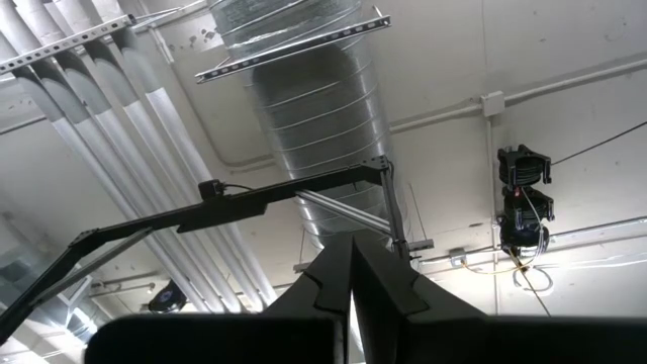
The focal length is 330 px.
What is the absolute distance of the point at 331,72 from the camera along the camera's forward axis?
1.409m

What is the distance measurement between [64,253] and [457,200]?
2.243 meters

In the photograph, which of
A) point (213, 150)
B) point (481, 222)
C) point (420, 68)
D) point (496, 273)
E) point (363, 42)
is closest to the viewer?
point (363, 42)

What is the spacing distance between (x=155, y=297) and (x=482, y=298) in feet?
9.145

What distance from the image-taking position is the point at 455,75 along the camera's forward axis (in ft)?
6.252

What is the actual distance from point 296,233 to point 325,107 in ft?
3.494

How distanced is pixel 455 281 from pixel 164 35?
2.830 m

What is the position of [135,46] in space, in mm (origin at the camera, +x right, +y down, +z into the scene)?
(-799, -586, 1366)

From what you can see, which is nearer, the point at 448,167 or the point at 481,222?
the point at 448,167

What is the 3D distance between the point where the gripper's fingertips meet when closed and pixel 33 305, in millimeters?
956

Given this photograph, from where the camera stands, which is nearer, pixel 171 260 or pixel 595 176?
pixel 171 260

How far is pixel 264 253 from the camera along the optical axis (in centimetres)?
237.7

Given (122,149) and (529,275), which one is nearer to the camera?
(122,149)

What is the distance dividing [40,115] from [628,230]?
13.901 feet

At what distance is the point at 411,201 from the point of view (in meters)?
2.376

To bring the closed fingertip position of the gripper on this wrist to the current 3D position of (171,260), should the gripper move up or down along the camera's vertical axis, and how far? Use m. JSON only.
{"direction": "down", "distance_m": 0.428}

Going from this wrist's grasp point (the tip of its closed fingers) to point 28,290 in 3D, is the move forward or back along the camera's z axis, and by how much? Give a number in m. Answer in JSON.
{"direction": "forward", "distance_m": 0.634}

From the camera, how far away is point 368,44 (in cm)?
150.8

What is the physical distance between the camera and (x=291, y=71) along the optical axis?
1.401 m

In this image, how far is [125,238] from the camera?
2.924ft

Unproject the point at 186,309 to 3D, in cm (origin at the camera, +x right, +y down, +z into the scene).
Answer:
(-104.9, 94.0, 245.3)

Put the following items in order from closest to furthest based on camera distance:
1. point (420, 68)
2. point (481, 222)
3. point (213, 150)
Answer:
point (420, 68) < point (213, 150) < point (481, 222)

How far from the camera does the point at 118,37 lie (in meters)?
1.334

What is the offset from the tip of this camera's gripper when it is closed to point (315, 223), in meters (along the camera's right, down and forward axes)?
(-0.066, 0.202, 1.761)

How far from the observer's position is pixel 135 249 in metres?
2.455

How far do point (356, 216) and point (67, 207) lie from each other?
8.535ft

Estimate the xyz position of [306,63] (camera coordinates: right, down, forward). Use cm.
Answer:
(-8.0, -51.5, 138.1)
